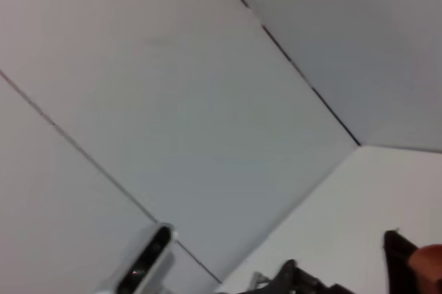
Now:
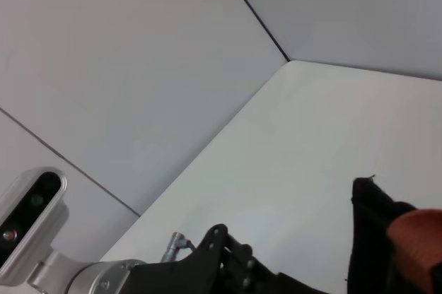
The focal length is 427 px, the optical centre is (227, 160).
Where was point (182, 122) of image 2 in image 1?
[262, 199]
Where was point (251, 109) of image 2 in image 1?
[325, 188]
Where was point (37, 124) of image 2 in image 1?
[144, 197]
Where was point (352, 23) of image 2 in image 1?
[413, 112]
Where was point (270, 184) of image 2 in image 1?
[342, 252]
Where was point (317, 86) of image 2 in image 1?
[386, 167]
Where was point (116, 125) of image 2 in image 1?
[206, 200]
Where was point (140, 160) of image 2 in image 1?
[225, 231]
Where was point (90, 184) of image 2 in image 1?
[181, 251]
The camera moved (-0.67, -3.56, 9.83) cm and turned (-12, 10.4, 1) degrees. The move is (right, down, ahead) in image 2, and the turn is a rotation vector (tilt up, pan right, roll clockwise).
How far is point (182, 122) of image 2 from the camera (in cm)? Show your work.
In image 1: (262, 199)
Lens distortion: small
Corrected for the turn = (262, 199) rotated by (12, -10.4, -1) degrees = (184, 109)
Disparity in y = 109 - 122 = -13 px
Pixels from centre = 109 - 160 = -51 px
Depth = (focal length · move down - pixels from centre · move ahead) / disparity = (427 · (-3.56) - (-51) · 9.83) / (-13) = (-1520.12 - (-501.33)) / (-13) = -1018.79 / (-13) = 78.4 cm
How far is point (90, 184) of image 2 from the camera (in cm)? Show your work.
In image 1: (181, 251)
Lens distortion: small
Corrected for the turn = (181, 251) rotated by (12, -10.4, -1) degrees = (103, 163)
Disparity in y = 163 - 184 = -21 px
Pixels from centre = 163 - 160 = 3 px
Depth = (focal length · move down - pixels from centre · move ahead) / disparity = (427 · (-3.56) - 3 · 9.83) / (-21) = (-1520.12 - 29.49) / (-21) = -1549.61 / (-21) = 73.8 cm
